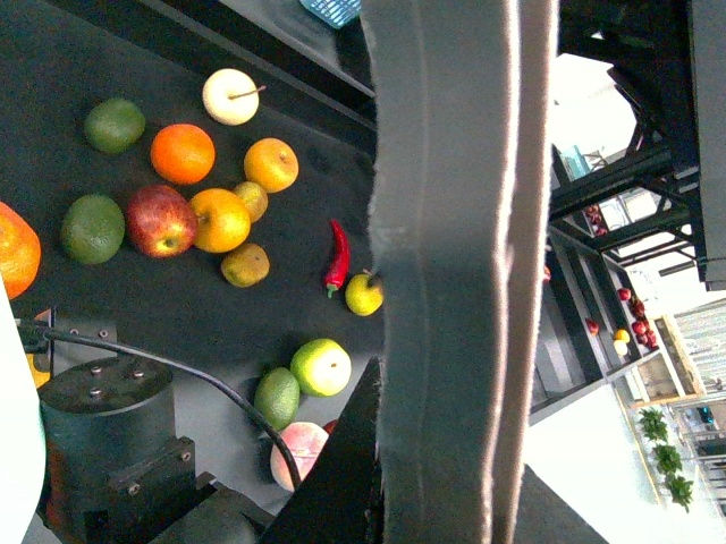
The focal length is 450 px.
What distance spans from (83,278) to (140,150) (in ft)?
0.648

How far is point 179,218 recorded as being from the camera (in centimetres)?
50.5

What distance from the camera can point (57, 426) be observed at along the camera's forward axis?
0.653 ft

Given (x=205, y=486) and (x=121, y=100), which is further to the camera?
(x=121, y=100)

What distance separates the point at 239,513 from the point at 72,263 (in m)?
0.360

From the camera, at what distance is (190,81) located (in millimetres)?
680

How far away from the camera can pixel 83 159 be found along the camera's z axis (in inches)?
20.16

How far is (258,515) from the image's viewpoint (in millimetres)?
226

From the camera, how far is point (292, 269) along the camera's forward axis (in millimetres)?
705

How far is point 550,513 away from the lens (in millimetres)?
63

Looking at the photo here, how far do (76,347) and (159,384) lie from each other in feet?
0.334

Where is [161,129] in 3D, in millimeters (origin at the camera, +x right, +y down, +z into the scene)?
(-272, -199, 610)

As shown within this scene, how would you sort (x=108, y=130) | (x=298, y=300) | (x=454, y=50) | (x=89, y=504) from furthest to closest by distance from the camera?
(x=298, y=300)
(x=108, y=130)
(x=89, y=504)
(x=454, y=50)

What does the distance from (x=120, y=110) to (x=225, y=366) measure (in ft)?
1.068

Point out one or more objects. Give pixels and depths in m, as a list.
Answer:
- red apple [162, 219]: 0.494 m
- red chilli [338, 254]: 0.779 m

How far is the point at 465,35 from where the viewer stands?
0.160 feet

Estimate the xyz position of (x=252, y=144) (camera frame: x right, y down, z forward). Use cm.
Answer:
(-17.9, -21.5, 73.6)

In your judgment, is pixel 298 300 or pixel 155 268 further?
pixel 298 300
